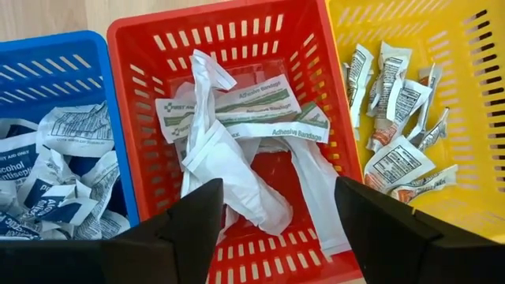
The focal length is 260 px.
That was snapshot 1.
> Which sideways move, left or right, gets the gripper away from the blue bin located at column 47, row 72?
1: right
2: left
1
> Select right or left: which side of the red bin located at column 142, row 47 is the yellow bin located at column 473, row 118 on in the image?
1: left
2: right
2
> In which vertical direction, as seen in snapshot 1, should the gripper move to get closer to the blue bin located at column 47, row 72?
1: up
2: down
1
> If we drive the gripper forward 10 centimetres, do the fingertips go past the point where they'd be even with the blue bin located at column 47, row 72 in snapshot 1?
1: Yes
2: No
1
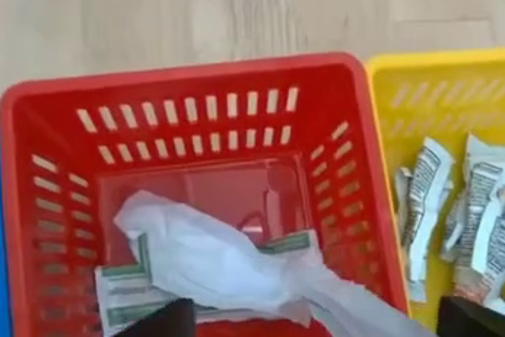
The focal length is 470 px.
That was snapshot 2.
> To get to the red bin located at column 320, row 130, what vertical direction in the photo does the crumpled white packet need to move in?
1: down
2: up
2
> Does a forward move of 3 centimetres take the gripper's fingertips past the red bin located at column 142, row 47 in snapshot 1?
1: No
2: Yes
1
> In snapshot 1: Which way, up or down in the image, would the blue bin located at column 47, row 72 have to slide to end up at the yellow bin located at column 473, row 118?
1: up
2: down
2
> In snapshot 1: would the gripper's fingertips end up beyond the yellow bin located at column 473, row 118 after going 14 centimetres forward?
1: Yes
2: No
1
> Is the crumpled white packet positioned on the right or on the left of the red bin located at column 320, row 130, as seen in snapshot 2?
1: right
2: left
2
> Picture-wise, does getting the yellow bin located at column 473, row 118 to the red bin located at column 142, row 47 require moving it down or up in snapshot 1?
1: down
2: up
2
